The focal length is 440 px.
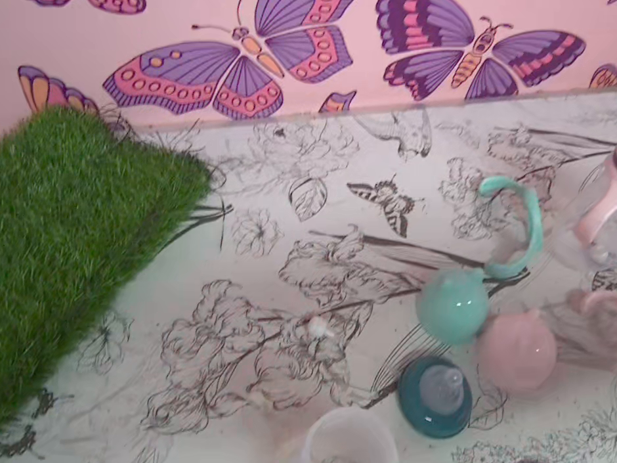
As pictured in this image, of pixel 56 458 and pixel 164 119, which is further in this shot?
pixel 164 119

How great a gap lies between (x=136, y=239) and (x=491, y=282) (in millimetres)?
366

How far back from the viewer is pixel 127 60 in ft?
1.763

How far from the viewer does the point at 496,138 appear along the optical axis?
2.043ft

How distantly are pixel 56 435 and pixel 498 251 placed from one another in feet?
1.509

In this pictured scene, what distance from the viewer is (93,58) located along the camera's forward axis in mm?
528

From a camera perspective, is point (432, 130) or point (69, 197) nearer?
point (69, 197)

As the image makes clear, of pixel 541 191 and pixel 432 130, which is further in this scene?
pixel 432 130

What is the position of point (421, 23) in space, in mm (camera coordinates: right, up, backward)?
(152, 257, -584)

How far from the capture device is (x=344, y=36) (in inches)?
22.61

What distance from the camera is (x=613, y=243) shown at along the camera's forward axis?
0.453 m

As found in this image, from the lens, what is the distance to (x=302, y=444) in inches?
9.33

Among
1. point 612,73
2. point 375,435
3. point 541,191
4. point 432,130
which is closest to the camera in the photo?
point 375,435

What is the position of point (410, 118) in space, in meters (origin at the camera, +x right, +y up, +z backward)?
(0.150, 0.153, -0.638)

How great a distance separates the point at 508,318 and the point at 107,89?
20.03 inches

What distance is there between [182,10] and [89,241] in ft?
0.853

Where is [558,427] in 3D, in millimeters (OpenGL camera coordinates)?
(229, -168, -379)

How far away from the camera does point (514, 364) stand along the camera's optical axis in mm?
378

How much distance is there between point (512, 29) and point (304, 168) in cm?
36.6

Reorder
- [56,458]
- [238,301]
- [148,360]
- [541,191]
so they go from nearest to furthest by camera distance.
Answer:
1. [56,458]
2. [148,360]
3. [238,301]
4. [541,191]

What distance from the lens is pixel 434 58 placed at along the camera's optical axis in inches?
24.61

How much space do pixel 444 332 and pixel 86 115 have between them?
1.460ft

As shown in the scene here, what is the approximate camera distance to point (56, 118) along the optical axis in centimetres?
51.5
